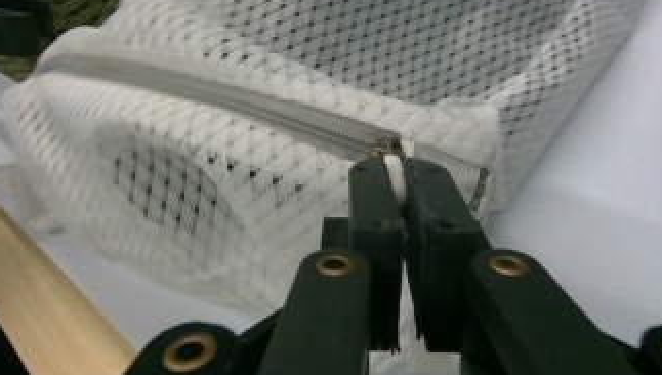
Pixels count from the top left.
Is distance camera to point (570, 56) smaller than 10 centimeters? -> No.
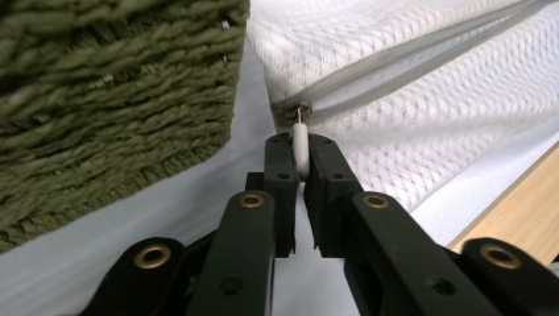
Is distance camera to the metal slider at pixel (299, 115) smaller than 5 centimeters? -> No.
